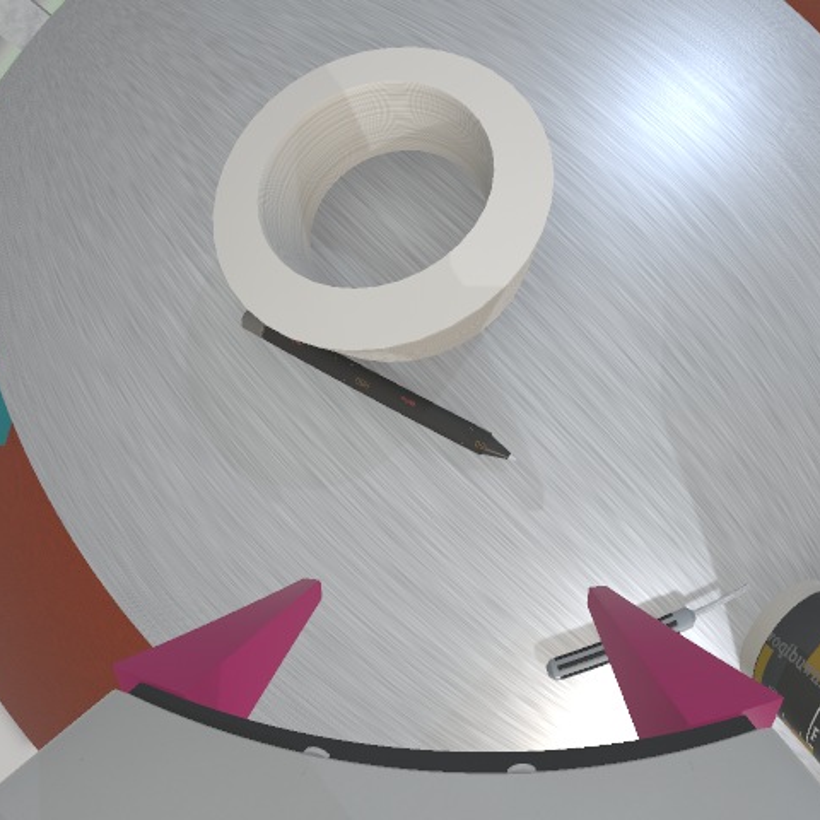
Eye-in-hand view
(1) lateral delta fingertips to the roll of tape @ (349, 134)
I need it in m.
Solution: Maybe 0.041 metres left.
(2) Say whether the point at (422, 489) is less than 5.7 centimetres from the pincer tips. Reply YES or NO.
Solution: YES
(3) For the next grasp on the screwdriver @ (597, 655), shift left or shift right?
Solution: Right!
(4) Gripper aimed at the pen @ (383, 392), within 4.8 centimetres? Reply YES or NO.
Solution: NO
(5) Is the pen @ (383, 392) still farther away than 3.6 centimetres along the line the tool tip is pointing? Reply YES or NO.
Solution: NO
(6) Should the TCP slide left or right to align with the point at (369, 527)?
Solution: Pretty sure it's left.
